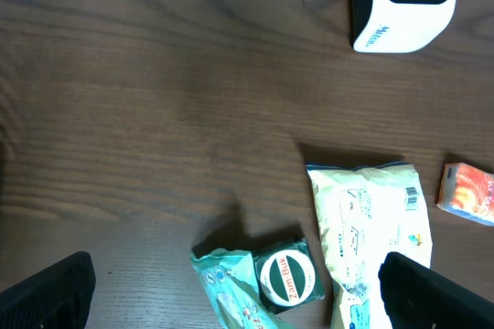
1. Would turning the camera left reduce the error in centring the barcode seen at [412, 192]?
no
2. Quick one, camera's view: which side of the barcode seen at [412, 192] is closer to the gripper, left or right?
left
